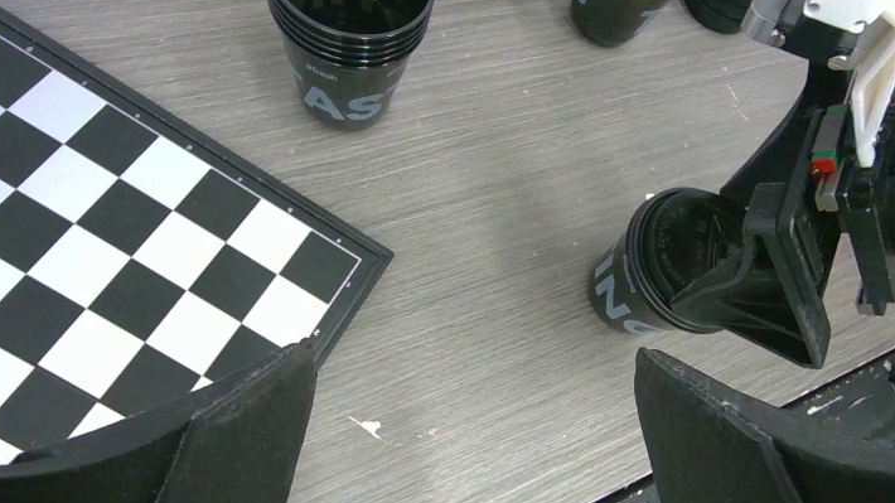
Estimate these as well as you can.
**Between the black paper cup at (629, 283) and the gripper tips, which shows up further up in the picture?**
the black paper cup at (629, 283)

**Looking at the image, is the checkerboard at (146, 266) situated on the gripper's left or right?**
left

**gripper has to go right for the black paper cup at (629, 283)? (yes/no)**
yes

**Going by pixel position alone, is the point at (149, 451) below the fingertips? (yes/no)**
yes

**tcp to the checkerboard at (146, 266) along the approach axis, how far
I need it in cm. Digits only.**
12.7

